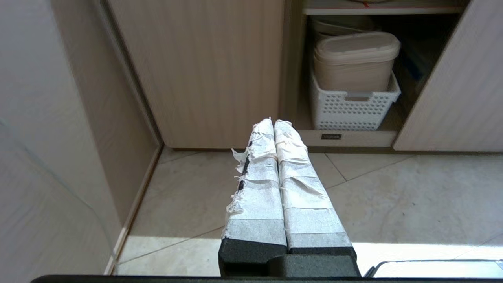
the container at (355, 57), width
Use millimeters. roughly 228 millimeters
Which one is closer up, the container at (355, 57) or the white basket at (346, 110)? Looks like the container.
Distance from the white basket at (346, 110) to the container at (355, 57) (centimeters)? roughly 18.1 centimeters
